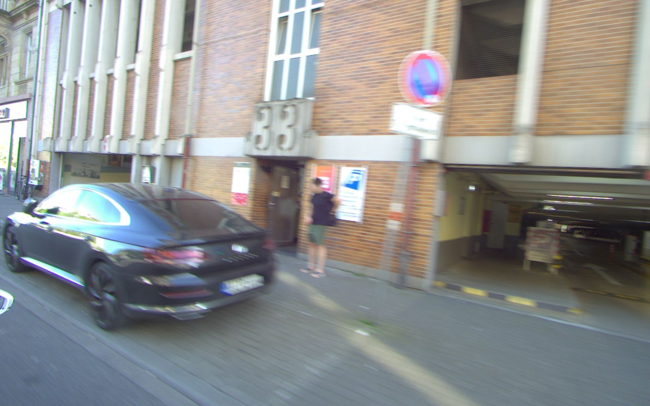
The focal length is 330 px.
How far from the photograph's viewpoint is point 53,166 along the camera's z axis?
46.4 ft

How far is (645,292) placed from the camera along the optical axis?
7.71 metres

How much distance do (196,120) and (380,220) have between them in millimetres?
5957

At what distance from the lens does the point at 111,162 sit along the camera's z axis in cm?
1649

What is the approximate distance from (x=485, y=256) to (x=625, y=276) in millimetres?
4045

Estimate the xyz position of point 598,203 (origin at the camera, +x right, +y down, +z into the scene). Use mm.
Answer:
(9011, -280, 11071)

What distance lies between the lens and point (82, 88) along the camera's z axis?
41.1 ft

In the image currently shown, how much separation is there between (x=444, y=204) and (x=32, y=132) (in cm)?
1809

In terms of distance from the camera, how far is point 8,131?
16400 millimetres

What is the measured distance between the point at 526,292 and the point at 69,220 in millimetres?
7010

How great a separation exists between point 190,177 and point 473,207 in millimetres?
8771

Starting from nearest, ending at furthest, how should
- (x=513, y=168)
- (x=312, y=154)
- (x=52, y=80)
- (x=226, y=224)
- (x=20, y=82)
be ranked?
(x=226, y=224)
(x=513, y=168)
(x=312, y=154)
(x=52, y=80)
(x=20, y=82)

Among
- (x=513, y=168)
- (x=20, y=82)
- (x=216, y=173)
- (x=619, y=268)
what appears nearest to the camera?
(x=513, y=168)

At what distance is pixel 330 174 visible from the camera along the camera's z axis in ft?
22.3

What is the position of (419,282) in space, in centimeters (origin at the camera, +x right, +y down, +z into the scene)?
(161, 117, 579)

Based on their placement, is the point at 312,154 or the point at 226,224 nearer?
the point at 226,224

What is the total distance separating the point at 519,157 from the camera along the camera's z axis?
4.88 m

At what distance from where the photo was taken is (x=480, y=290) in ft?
19.0

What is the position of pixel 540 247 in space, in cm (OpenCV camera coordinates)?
(564, 90, 879)

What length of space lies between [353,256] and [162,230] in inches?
153

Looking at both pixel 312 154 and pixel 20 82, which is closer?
pixel 312 154

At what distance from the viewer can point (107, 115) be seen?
471 inches

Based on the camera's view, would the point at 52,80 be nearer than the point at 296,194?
No
